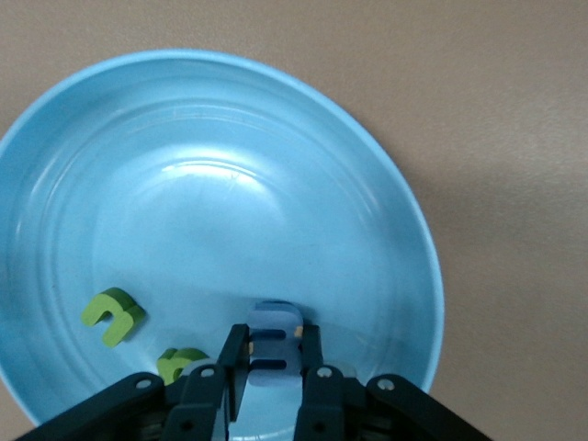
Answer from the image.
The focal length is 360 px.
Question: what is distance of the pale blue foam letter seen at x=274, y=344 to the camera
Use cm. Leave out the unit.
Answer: 14.8

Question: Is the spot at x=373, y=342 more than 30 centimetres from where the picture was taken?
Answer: no

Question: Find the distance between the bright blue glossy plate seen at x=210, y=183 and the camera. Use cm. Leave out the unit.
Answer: 15.8

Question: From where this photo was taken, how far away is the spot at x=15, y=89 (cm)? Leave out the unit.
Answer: 16.6

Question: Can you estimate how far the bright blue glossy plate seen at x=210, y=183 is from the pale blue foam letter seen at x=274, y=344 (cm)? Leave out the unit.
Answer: 7.5

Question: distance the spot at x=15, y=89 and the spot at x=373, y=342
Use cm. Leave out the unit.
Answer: 20.3

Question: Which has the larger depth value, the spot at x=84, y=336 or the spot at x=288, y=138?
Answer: spot at x=84, y=336

